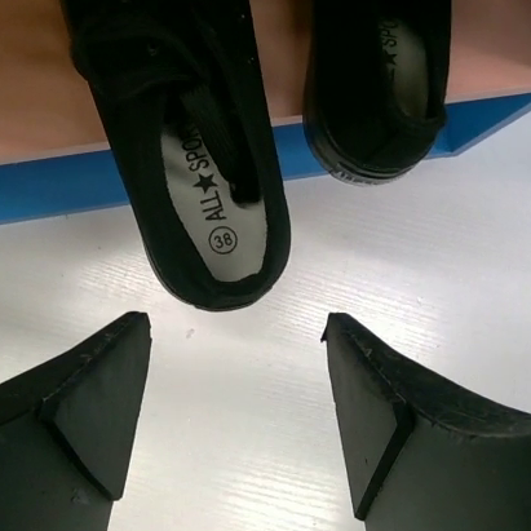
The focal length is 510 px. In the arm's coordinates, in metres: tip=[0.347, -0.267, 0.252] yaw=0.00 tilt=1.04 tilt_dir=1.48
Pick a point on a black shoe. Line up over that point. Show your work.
Black shoe: at (377, 70)
Where the gripper would land: (202, 333)
Error right in the image ~ 0.063 m
Error up in the image ~ 0.106 m
Image right, in the arm's axes = (cos(yaw), sin(yaw)) = (cos(0.00), sin(0.00)) = (1.000, 0.000)
Image up, in the arm's axes = (-sin(yaw), cos(yaw)) = (0.000, 1.000)
Move = error right * image right + error up * image up = 0.063 * (1.000, 0.000) + 0.106 * (0.000, 1.000) = (0.063, 0.106) m
New position = tip + move = (0.347, -0.267) + (0.063, 0.106) = (0.410, -0.161) m
Distance to move = sqrt(0.063**2 + 0.106**2) = 0.123 m
Lined up before moving (within 0.02 m)? 0.123 >= 0.02, so no
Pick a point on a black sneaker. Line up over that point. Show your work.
Black sneaker: at (166, 57)
Where the gripper would land: (202, 333)
Error right in the image ~ -0.024 m
Error up in the image ~ 0.097 m
Image right, in the arm's axes = (cos(yaw), sin(yaw)) = (cos(0.00), sin(0.00)) = (1.000, 0.000)
Image up, in the arm's axes = (-sin(yaw), cos(yaw)) = (0.000, 1.000)
Move = error right * image right + error up * image up = -0.024 * (1.000, 0.000) + 0.097 * (0.000, 1.000) = (-0.024, 0.097) m
New position = tip + move = (0.347, -0.267) + (-0.024, 0.097) = (0.323, -0.170) m
Distance to move = sqrt((-0.024)**2 + 0.097**2) = 0.100 m
Lined up before moving (within 0.02 m)? 0.100 >= 0.02, so no
